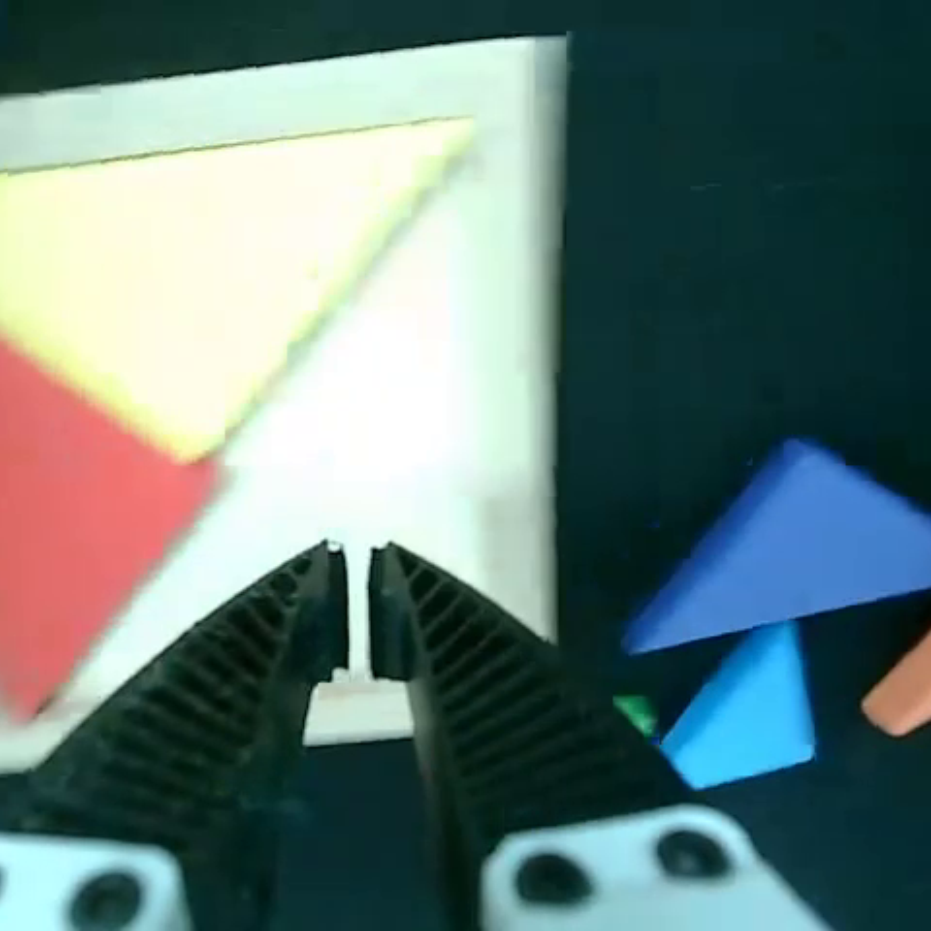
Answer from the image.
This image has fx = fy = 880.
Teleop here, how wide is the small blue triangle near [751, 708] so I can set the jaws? about 2.7 centimeters
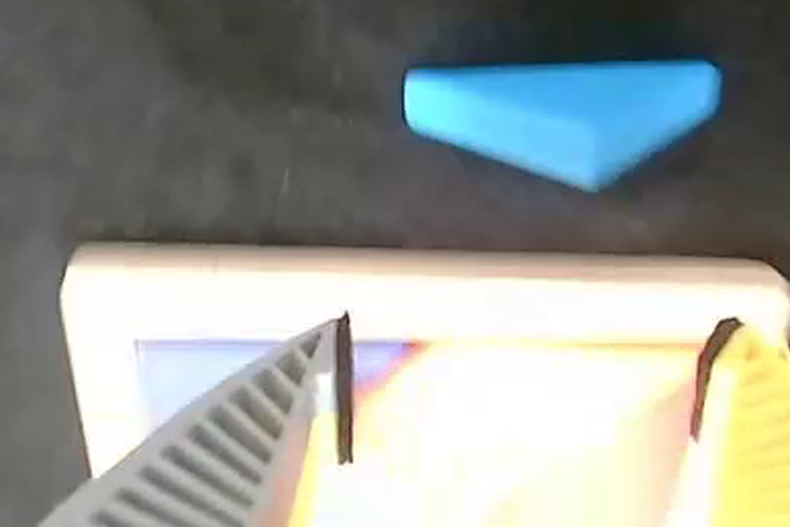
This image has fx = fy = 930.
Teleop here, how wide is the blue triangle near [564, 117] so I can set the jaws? about 1.8 centimeters
